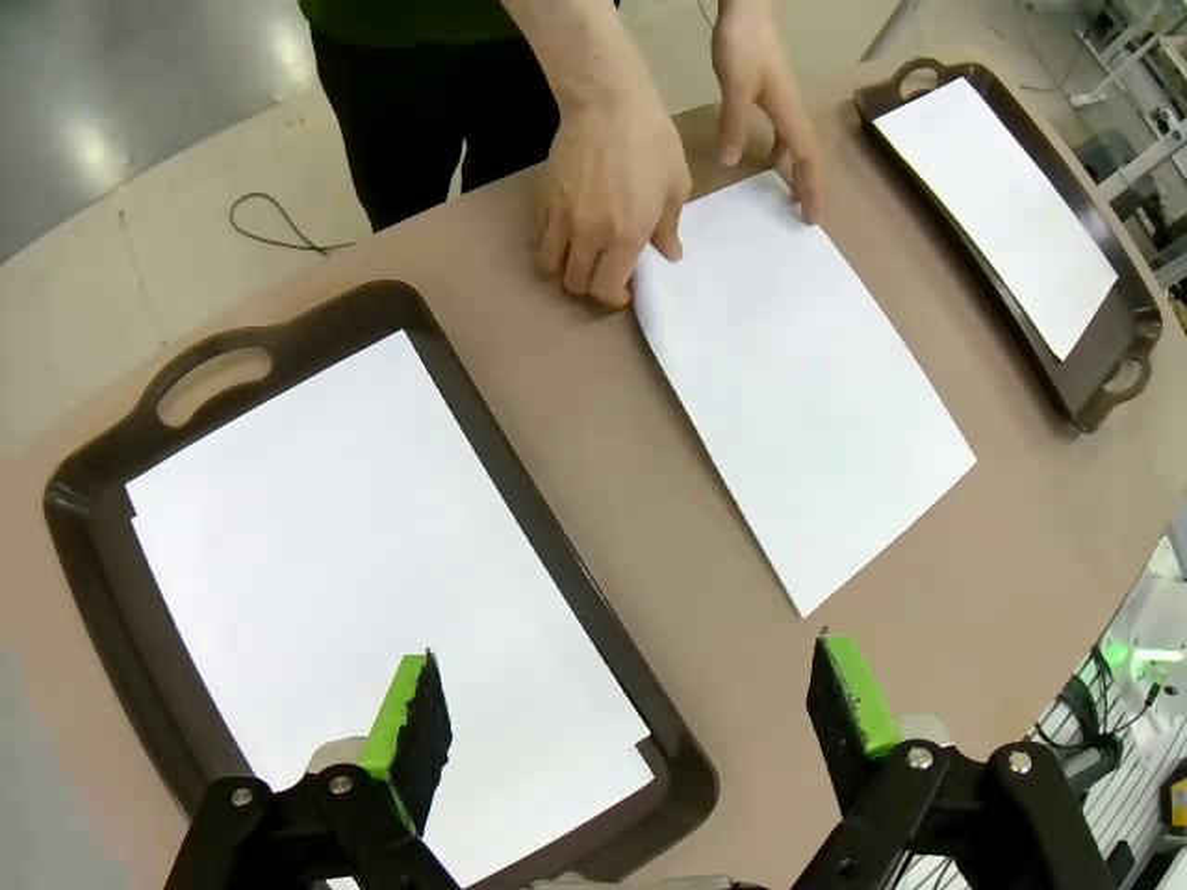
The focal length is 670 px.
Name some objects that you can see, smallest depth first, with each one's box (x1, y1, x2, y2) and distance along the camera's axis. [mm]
brown plastic tray: [45, 282, 718, 890], 347 mm
brown plastic tray: [853, 57, 1163, 432], 550 mm
black cable: [1035, 675, 1104, 751], 613 mm

